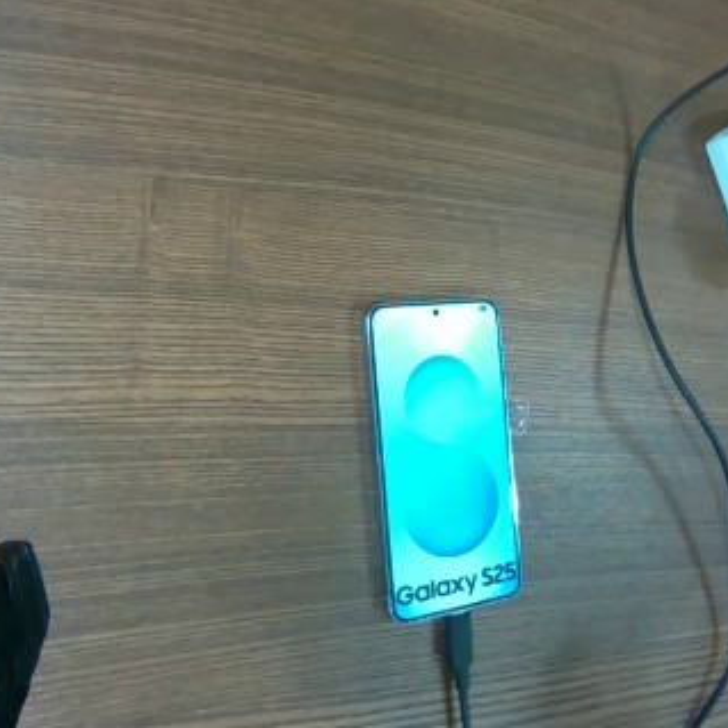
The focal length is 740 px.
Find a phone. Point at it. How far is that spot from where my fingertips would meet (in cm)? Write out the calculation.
Where the fingertips would meet: at (405, 578), depth ≈ 9.5 cm
Phone: at (437, 352), depth ≈ 35.5 cm
Ahead = object depth - fingertip depth = 35.5 - 9.5 = 26.0 cm
Right of the fingertips ≈ 1.2 cm
Down from the fingertips ≈ -1.7 cm
Distance = √(ahead² + right² + down²) = √(26.0² + 1.2² + (-1.7)²) = 26.1 cm
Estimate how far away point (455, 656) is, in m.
0.35
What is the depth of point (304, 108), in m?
0.34
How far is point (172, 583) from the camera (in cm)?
30.0
